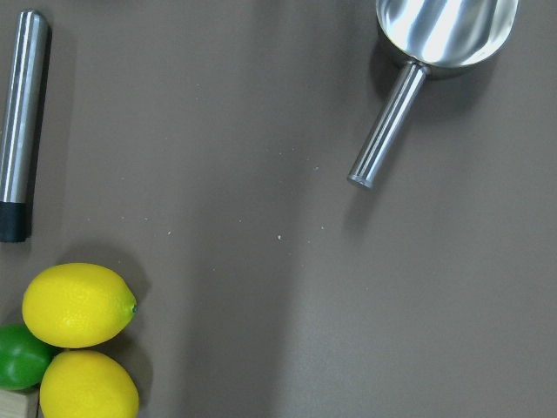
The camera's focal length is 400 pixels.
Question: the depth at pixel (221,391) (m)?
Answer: Roughly 0.347 m from the viewpoint.

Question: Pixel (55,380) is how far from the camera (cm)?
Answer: Approximately 31.0 cm.

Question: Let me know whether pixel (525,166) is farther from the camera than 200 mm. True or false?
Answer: True

